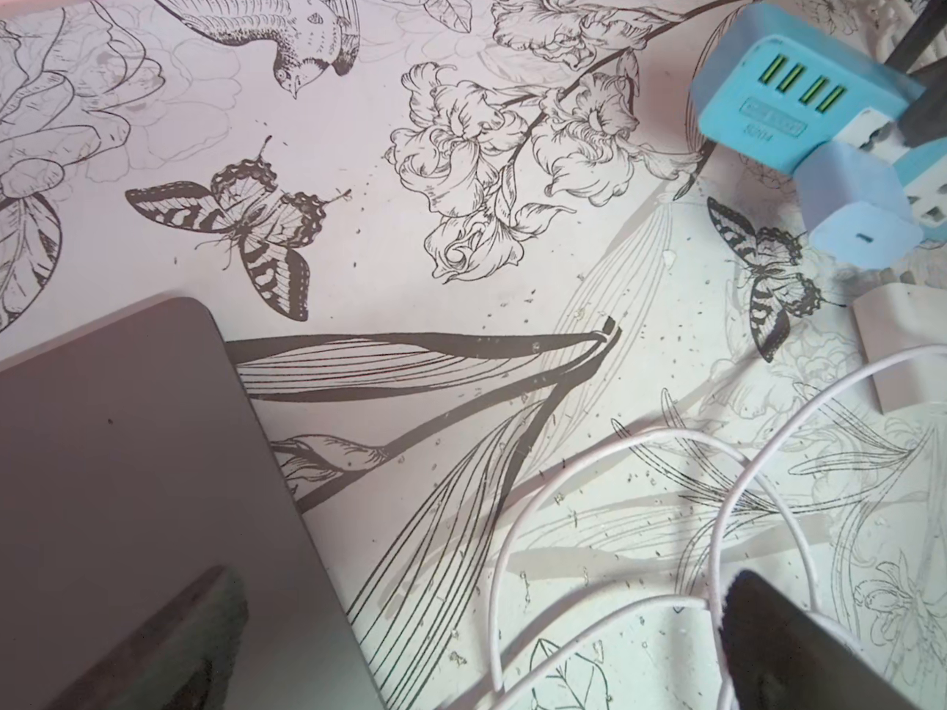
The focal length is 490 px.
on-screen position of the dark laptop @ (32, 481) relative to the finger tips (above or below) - Above.
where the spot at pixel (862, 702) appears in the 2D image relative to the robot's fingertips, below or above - Below.
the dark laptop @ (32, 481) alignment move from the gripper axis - Left 0.148 metres and down 0.030 metres.
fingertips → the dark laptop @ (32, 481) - 0.162 metres.
